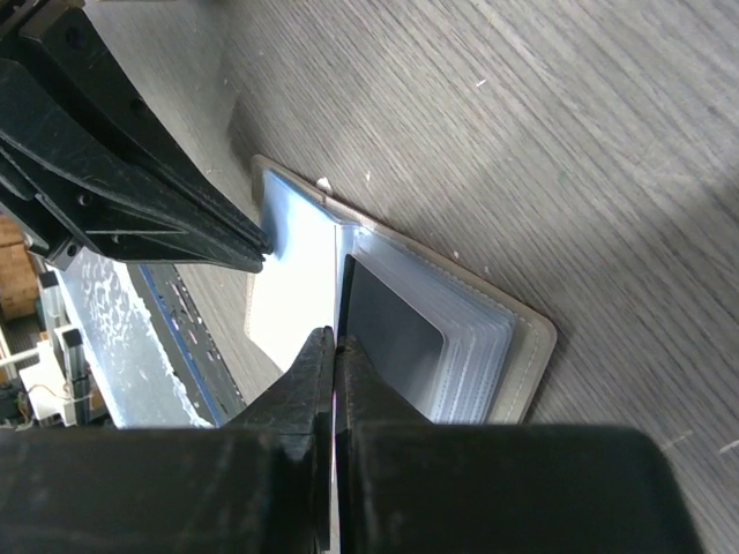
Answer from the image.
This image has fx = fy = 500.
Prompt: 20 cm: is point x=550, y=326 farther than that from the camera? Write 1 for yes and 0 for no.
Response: 0

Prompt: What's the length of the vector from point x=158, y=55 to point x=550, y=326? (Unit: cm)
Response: 26.1 cm.

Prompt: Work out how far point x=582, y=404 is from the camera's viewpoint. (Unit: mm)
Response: 141 mm.

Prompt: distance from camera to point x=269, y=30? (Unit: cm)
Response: 19.7 cm.

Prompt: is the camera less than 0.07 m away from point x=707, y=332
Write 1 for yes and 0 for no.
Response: 0

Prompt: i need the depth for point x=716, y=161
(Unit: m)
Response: 0.102 m.

